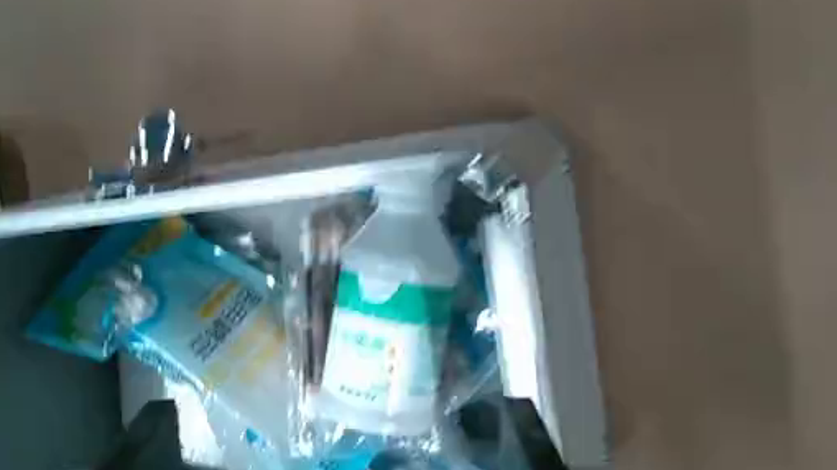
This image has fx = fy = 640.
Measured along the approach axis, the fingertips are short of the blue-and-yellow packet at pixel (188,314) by 13.3 cm.
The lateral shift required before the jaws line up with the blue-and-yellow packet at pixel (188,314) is 8.0 cm left.
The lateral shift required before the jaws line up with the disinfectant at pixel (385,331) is 1.0 cm right.
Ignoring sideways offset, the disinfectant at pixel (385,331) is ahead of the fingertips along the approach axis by 6.7 cm.
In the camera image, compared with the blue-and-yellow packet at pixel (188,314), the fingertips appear lower.
